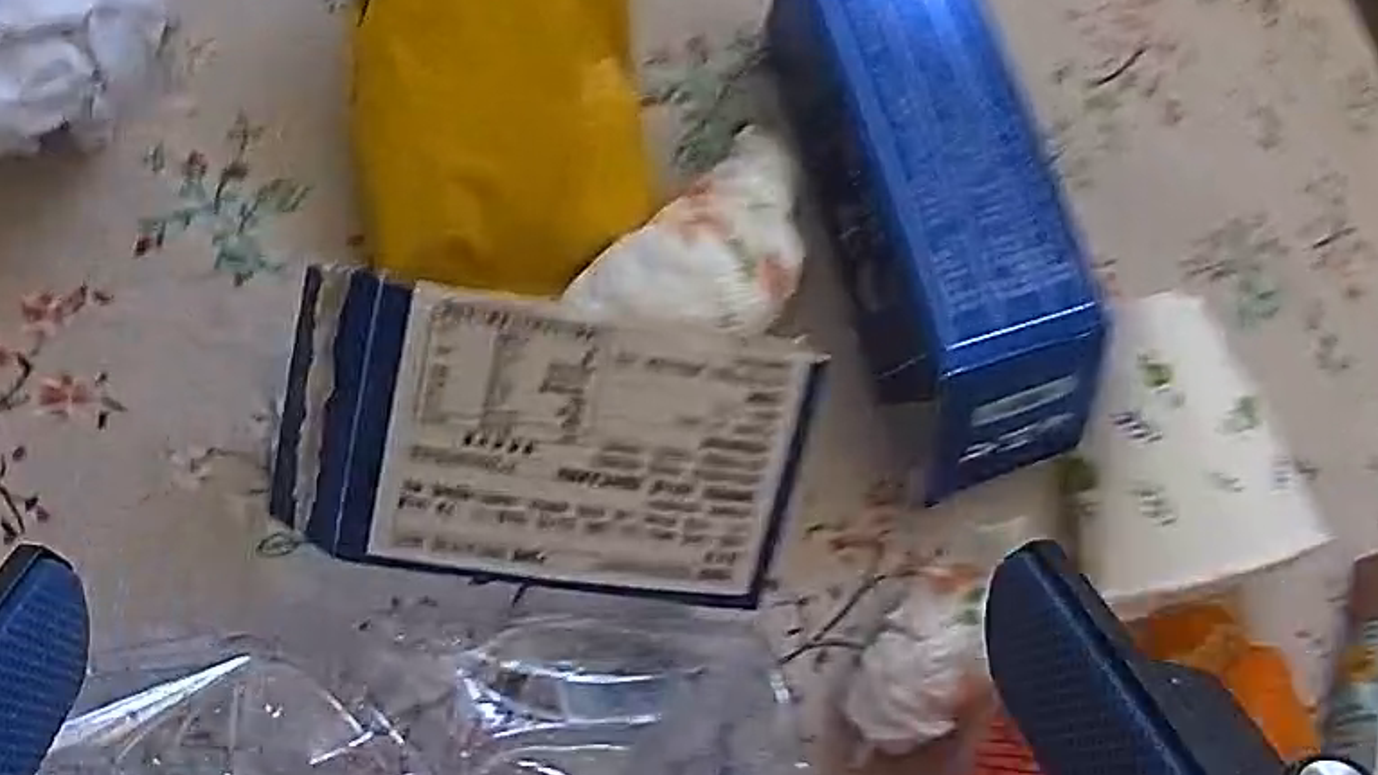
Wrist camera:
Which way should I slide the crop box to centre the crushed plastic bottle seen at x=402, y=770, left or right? Left.
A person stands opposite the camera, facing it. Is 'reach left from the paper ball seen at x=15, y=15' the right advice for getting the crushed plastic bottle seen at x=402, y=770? Yes.
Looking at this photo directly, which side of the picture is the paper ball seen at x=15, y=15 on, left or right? Left.
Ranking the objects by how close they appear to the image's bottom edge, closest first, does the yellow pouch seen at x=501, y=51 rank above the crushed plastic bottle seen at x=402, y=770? No.
